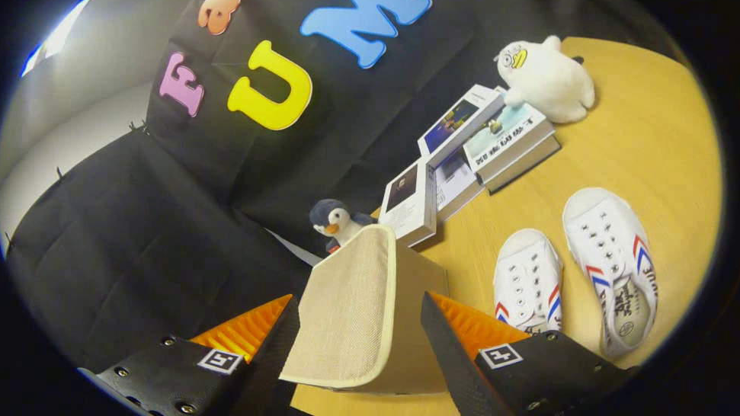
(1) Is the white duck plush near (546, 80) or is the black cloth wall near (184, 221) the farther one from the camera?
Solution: the black cloth wall
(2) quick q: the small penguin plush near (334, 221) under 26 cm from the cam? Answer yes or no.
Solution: no
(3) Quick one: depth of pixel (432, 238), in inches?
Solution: about 20.5 in
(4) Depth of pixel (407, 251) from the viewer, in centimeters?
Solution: about 36.1 cm
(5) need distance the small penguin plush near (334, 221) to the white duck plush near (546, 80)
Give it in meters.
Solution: about 0.576 m
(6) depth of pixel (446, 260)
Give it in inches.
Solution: about 17.5 in
